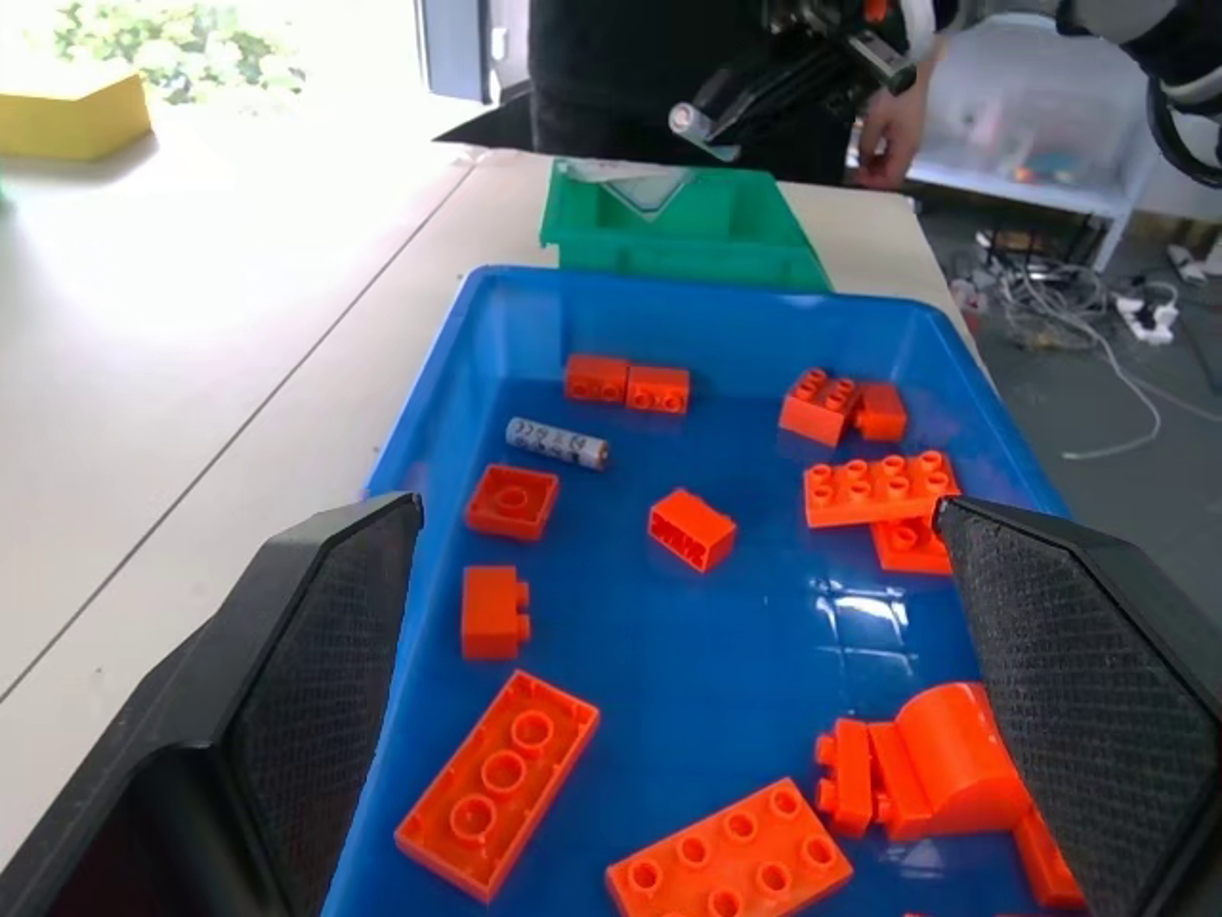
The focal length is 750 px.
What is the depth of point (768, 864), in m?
0.194
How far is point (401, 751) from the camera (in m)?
0.228
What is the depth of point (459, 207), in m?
0.592
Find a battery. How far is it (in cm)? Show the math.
Pixel: (583, 449)
Edge pixels: (506, 428), (607, 457)
Span in pixels = √((607 - 506)² + (457 - 428)²) = 105 px
Real span ≈ 4.8 cm
Depth = focal length · real span / span in pixels = 750 · 4.8 / 105 = 34.3 cm
